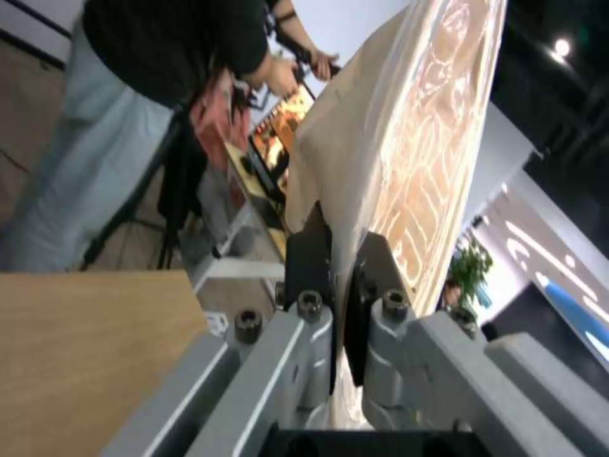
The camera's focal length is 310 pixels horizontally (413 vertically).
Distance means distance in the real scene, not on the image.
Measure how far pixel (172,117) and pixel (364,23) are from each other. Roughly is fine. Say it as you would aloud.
Two hundred eighty-nine centimetres
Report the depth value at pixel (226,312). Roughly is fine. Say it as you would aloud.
Two hundred six centimetres
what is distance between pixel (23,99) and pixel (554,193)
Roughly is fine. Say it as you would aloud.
Six hundred thirty-one centimetres
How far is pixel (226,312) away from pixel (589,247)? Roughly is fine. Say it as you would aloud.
Five hundred fifty-one centimetres
